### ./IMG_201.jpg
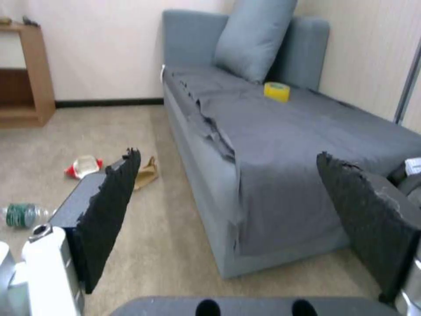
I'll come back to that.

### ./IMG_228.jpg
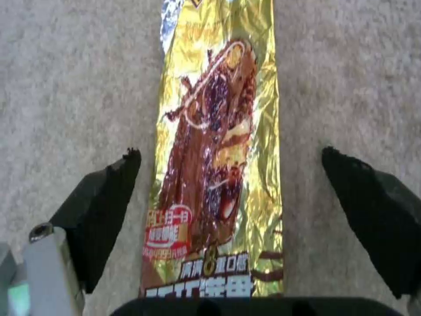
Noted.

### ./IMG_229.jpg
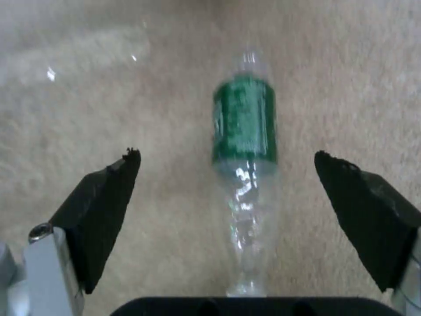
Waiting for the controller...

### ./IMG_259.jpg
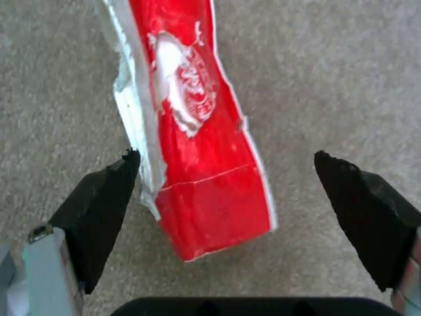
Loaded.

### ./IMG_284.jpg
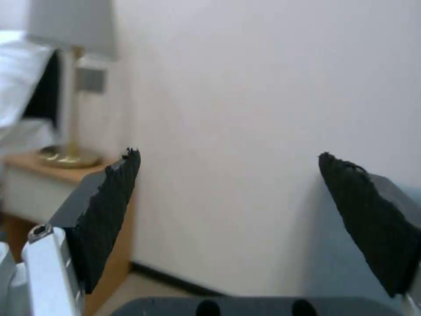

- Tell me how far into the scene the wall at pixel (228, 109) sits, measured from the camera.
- 955 mm.
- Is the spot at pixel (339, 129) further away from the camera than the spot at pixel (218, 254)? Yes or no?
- No.
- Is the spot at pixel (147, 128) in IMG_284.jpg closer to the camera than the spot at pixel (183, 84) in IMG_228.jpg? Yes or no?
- No.
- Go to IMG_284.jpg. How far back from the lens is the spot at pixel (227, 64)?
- 941 mm.
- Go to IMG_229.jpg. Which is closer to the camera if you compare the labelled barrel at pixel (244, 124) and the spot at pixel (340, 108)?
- The labelled barrel at pixel (244, 124).
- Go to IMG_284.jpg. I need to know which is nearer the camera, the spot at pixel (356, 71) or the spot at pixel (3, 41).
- The spot at pixel (356, 71).
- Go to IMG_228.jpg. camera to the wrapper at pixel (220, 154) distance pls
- 112 mm.
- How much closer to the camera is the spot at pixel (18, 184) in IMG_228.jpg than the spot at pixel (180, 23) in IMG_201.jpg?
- 1455 mm.
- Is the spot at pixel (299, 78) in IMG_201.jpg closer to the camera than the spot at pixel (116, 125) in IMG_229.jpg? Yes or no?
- No.
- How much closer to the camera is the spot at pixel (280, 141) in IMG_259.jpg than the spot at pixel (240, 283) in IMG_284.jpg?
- 817 mm.
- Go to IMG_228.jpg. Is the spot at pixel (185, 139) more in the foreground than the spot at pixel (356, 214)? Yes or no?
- No.
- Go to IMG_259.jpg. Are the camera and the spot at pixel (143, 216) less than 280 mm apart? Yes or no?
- Yes.
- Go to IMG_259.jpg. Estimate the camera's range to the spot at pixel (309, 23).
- 191 mm.
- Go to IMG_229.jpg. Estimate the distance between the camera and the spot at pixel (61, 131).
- 240 mm.
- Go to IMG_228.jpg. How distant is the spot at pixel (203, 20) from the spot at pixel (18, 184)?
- 153 mm.
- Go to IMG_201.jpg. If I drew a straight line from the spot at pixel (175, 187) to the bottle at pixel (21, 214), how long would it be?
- 553 mm.
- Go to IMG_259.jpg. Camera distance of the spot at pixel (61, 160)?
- 147 mm.
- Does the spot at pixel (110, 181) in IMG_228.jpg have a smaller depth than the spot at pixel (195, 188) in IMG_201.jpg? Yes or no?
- Yes.
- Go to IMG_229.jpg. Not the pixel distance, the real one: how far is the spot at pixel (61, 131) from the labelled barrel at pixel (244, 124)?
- 209 mm.
